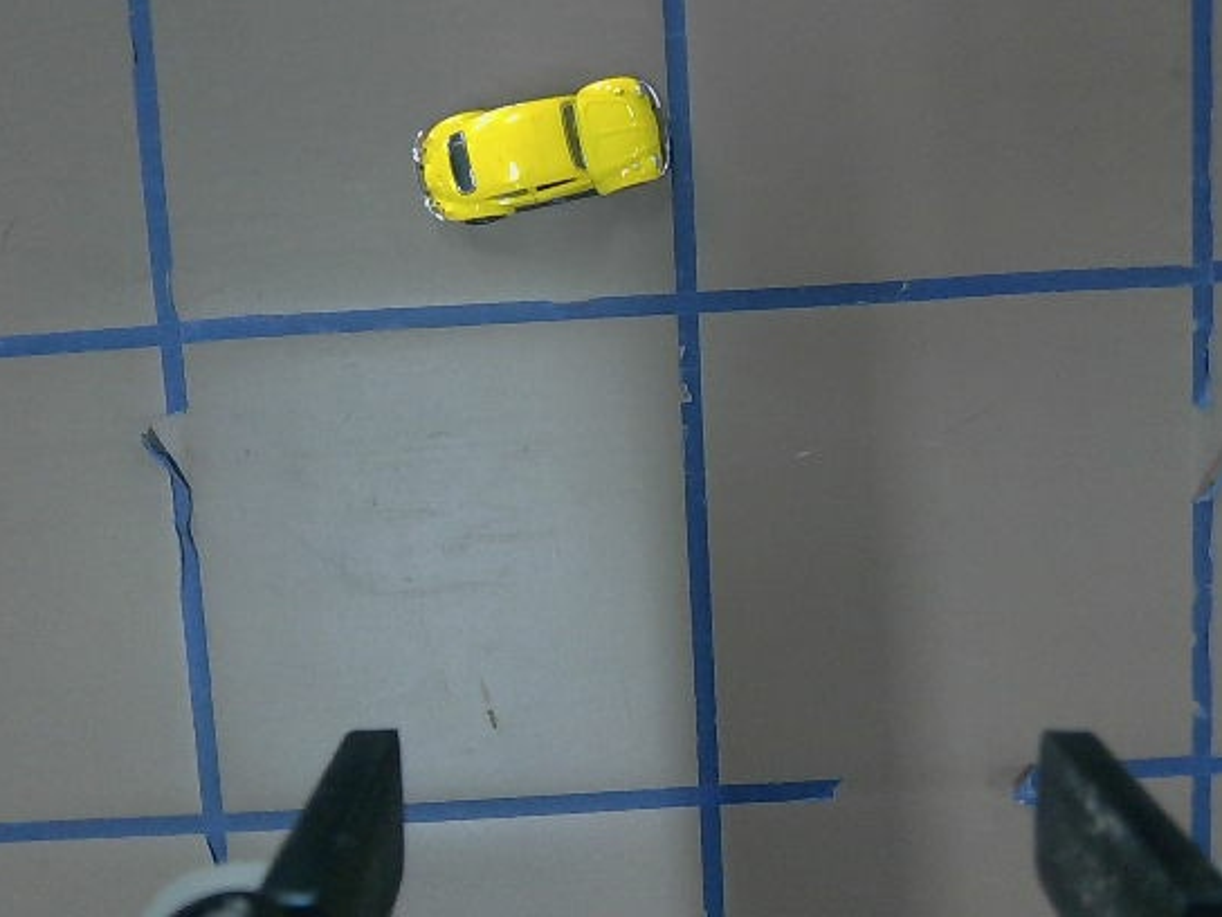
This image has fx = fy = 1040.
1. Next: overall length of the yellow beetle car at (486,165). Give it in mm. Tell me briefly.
It measures roughly 113mm.
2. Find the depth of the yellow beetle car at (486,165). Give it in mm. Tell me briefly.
About 449mm from the camera.
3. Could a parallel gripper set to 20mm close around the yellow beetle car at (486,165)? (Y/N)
N
